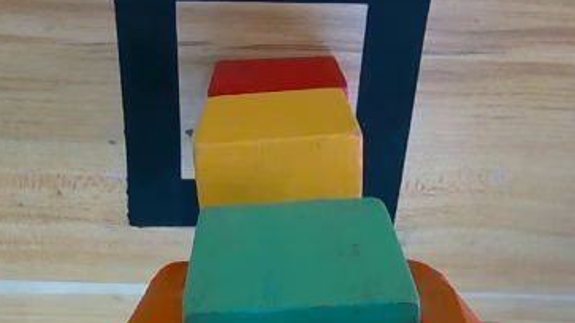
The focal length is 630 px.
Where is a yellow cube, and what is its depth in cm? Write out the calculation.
Pixel: (284, 144)
Endpoints: (195, 152), (361, 141)
Apparent span = sqrt((361 - 195)**2 + (152 - 141)**2) = 166 px
Physical span ~ 3.8 cm
Distance = focal length * physical span / apparent span = 630 * 3.8 / 166 = 14.4 cm
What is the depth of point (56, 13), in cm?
20.3
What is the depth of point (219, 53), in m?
0.210
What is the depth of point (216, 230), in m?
0.128
